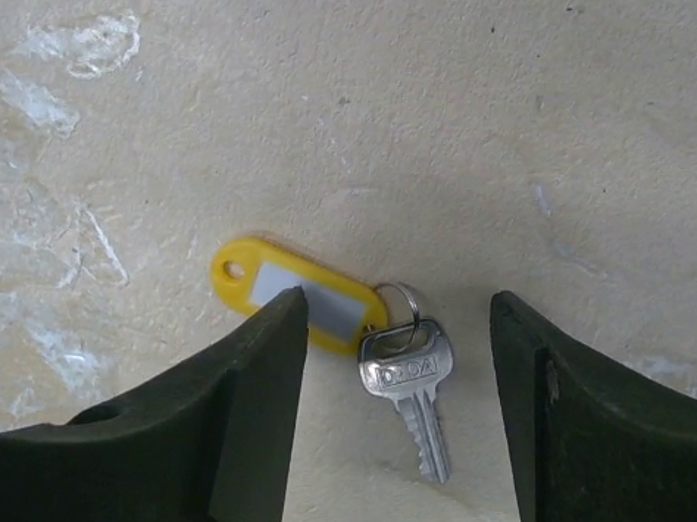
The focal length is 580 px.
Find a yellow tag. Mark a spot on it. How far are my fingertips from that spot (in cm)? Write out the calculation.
Where the fingertips would meet: at (389, 303), depth ≈ 15.0 cm
Yellow tag: at (252, 269), depth ≈ 15.3 cm
Forward = object depth − fingertip depth = 15.3 − 15.0 = 0.3 cm
Right of the fingertips ≈ -3.6 cm
Down from the fingertips ≈ -0.8 cm
Total distance = √(forward² + right² + down²) = √(0.3² + (-3.6)² + (-0.8)²) = 3.7 cm
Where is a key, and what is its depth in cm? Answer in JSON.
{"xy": [405, 377], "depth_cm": 15.8}
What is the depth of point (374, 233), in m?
0.149
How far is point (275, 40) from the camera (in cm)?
13.7
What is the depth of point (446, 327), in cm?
15.6
